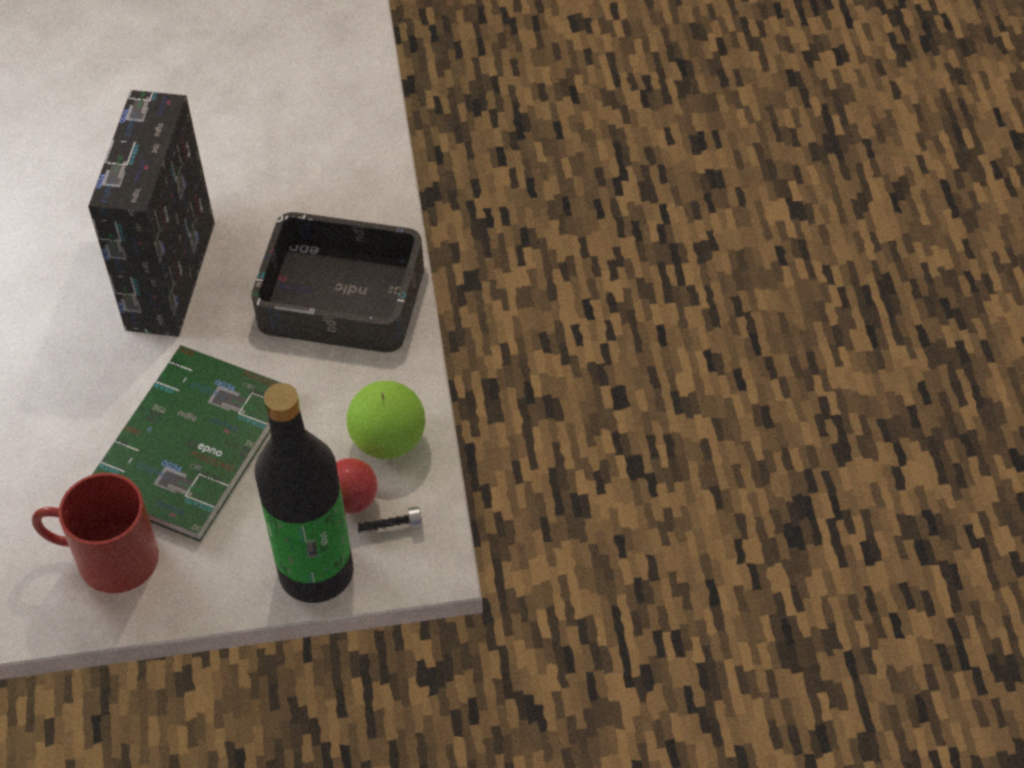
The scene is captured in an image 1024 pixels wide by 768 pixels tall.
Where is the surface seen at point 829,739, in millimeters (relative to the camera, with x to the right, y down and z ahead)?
(460, 515, 2919)

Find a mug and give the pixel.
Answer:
(104, 519)

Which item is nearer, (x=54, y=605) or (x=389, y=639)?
(x=54, y=605)

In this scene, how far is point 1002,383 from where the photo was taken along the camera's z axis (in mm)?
3277

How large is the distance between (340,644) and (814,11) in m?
1.561

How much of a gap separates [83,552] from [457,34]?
2.020 metres

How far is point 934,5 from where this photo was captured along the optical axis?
3.782m

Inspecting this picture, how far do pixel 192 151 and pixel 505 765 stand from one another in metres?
1.146

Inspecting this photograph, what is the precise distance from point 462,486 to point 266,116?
1.877ft

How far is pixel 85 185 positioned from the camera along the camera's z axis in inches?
91.25

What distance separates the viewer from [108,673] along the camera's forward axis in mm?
3008

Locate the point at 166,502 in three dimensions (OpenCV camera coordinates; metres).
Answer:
(-0.351, 0.120, 2.045)

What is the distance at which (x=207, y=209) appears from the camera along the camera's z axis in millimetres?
2241

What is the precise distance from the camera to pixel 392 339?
2152 mm

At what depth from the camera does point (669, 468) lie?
10.486 ft

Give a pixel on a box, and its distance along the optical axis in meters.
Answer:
[153, 212], 2.041 meters

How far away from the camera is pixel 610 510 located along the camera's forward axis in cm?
315.3

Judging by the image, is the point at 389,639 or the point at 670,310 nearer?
the point at 389,639

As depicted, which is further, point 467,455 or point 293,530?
point 467,455
